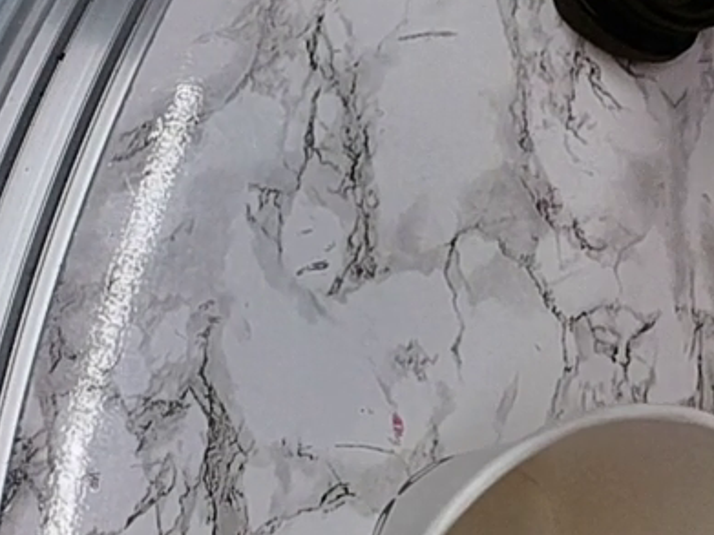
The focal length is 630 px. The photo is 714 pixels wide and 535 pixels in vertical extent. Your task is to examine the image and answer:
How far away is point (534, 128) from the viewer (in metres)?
0.28

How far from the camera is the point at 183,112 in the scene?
25.8 centimetres

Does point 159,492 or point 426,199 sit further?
point 426,199

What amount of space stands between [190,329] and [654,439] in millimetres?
180

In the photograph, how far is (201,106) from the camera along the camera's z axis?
259 millimetres

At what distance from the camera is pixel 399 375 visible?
24.2cm

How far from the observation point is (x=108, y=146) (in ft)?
0.82

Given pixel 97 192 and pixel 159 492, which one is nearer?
pixel 159 492

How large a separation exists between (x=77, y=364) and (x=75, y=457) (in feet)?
0.12

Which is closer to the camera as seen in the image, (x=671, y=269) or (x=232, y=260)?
(x=232, y=260)

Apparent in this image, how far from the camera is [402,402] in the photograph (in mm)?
240

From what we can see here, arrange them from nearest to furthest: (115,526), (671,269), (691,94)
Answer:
(115,526), (671,269), (691,94)

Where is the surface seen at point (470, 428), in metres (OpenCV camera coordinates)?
(0.044, 0.064, 0.240)

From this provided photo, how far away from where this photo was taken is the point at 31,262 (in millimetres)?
237

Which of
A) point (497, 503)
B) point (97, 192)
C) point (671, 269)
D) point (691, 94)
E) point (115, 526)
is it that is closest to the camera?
point (497, 503)

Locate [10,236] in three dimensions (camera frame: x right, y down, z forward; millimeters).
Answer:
(-147, -13, 238)

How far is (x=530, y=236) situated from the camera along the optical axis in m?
0.26

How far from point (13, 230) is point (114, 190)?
0.157 ft

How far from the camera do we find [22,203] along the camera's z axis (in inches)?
9.54

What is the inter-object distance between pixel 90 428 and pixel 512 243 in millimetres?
187

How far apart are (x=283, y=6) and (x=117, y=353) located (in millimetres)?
171

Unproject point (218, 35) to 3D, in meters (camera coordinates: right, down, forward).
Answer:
(-0.064, -0.105, 0.269)

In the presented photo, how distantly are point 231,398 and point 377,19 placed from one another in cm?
18.1
